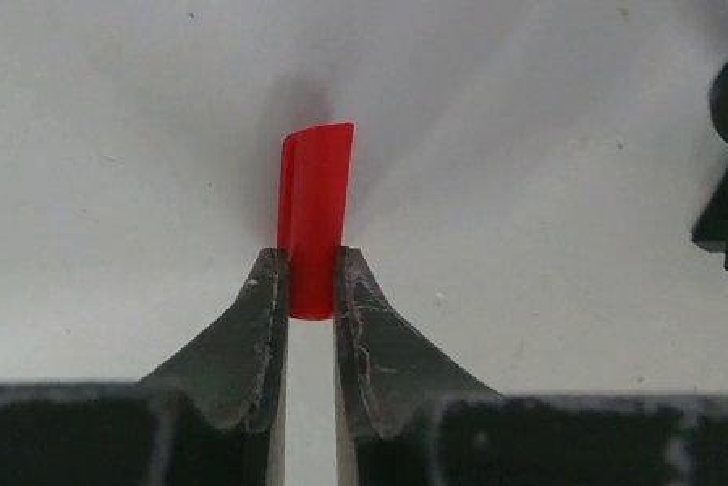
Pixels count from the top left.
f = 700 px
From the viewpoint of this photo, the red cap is six inches away.
